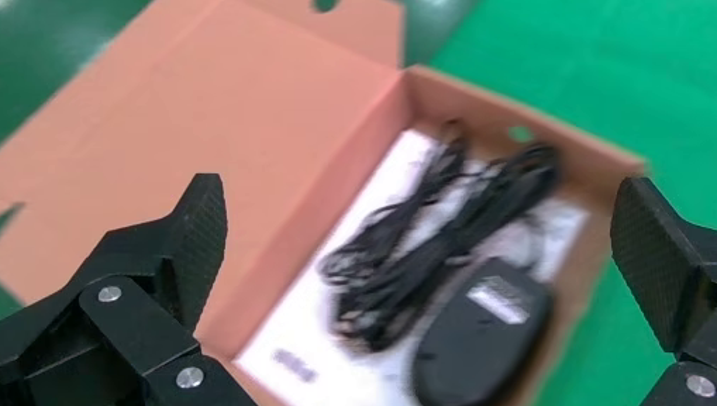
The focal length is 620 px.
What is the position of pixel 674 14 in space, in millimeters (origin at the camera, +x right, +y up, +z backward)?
(217, 129, -401)

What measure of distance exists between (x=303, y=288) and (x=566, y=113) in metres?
0.205

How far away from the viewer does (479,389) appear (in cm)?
31.9

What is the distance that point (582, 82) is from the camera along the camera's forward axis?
39.5 cm

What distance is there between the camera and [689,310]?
11.9 cm

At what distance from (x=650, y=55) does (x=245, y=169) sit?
28.2 centimetres

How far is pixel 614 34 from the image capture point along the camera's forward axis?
0.405m

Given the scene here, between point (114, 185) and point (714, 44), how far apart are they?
0.419 metres

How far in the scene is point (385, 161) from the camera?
42.0 cm

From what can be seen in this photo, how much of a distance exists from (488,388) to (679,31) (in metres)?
0.268

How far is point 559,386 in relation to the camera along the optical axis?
336 millimetres

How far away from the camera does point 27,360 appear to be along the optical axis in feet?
0.328

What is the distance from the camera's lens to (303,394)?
381mm

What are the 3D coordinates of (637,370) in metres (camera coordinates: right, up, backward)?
(0.150, -0.090, -0.329)

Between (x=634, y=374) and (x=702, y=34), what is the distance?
22.8cm

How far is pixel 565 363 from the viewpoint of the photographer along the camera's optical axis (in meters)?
0.341

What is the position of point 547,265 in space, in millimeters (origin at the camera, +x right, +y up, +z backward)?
(112, -37, -360)
